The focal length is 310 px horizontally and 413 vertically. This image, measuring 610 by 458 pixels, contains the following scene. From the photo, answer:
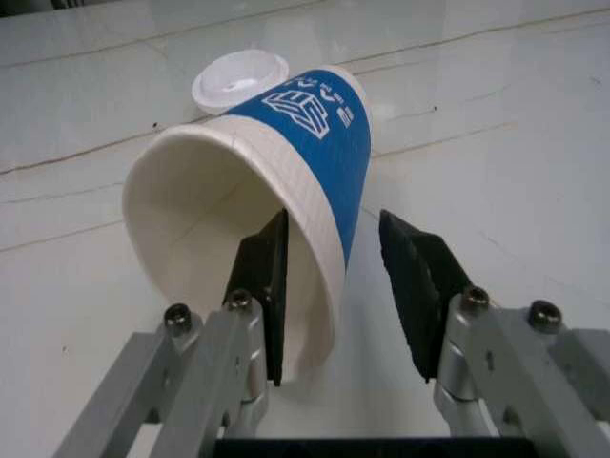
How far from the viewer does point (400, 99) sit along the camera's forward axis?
260 millimetres

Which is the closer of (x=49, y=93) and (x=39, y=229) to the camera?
(x=39, y=229)

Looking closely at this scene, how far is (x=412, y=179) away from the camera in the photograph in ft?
0.640

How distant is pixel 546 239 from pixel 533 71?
17.0cm

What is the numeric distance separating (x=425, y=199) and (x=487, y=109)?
0.104m

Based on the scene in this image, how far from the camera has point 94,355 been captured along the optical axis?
0.144 m

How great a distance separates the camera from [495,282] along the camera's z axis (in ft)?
0.466

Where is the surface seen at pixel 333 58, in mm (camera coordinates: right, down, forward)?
(33, -139, 335)

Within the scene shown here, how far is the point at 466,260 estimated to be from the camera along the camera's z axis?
0.151m

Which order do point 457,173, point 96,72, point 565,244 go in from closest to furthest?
point 565,244, point 457,173, point 96,72

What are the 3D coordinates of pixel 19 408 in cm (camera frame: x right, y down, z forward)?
(-12.4, 5.9, 13.3)

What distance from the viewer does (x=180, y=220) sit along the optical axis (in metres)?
0.144

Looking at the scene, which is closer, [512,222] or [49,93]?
[512,222]

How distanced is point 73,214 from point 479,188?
0.891ft

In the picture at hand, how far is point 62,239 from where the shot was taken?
201 mm

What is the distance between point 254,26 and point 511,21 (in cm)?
32.6

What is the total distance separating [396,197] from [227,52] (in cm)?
30.0

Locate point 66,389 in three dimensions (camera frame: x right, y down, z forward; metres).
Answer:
(-0.106, 0.054, 0.135)

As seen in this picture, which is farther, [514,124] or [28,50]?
[28,50]

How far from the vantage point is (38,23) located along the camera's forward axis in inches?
26.55

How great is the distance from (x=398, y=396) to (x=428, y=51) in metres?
0.286

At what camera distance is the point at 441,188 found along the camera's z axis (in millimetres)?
187

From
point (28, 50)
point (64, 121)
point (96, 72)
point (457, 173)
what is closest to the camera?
point (457, 173)
